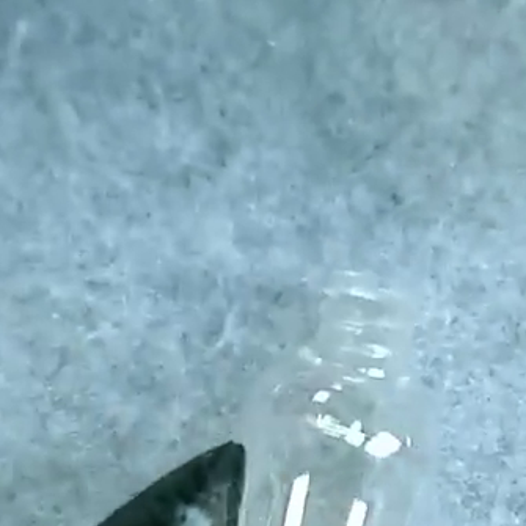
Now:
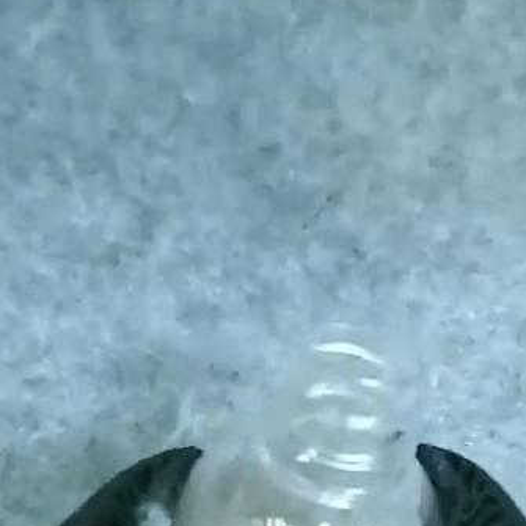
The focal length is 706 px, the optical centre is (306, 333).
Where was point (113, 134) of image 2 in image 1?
[203, 68]
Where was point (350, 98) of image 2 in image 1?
[407, 63]
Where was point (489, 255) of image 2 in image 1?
[505, 213]
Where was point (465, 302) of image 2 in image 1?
[479, 253]
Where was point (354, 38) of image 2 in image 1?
[415, 12]
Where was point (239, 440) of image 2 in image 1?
[273, 356]
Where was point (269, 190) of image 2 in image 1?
[328, 134]
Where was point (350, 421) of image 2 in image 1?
[375, 346]
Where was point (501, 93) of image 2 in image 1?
out of view
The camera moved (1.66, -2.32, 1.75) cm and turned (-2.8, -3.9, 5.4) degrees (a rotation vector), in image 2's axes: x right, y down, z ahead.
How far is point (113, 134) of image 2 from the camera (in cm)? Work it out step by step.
In image 1: (203, 68)
Lens distortion: small
Without the rotation = (203, 68) rotated by (2.8, 3.9, -5.4) degrees = (224, 39)
Disparity in x = 224 - 113 = 111 px
Pixels from centre = 224 - 306 = -82 px
Depth = (focal length · move right - pixels from centre · move ahead) / disparity = (706 · 1.66 - (-82) · 1.75) / 111 = (1171.96 - (-143.5)) / 111 = 1315.46 / 111 = 11.9 cm
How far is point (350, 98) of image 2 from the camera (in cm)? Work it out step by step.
In image 1: (407, 63)
Lens distortion: small
Without the rotation = (407, 63) rotated by (2.8, 3.9, -5.4) degrees = (431, 8)
Disparity in y = 8 - 98 = -90 px
Pixels from centre = 8 - 333 = -325 px
Depth = (focal length · move down - pixels from centre · move ahead) / disparity = (706 · (-2.32) - (-325) · 1.75) / (-90) = (-1637.92 - (-568.75)) / (-90) = -1069.17 / (-90) = 11.9 cm
